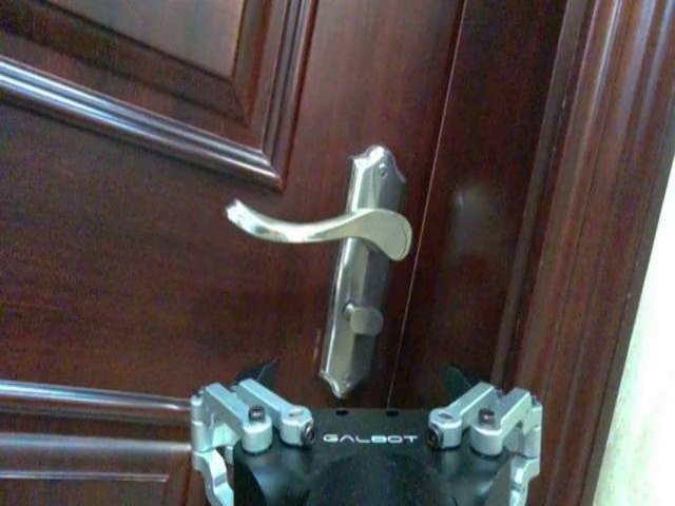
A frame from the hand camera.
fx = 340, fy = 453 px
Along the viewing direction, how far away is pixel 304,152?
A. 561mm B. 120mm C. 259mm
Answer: C
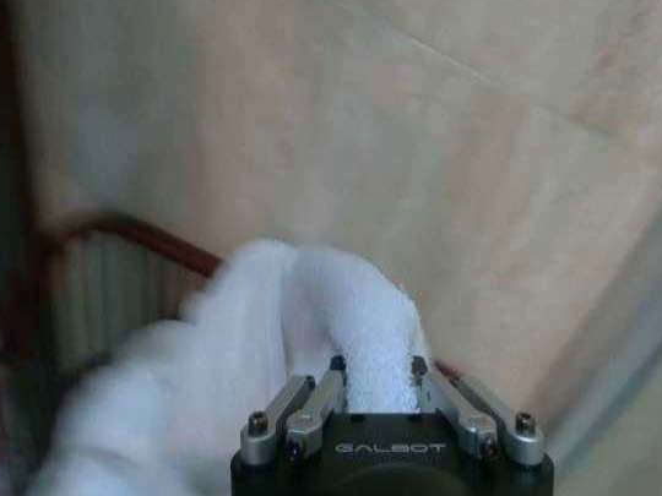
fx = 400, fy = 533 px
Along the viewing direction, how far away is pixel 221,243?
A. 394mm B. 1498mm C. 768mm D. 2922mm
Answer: A
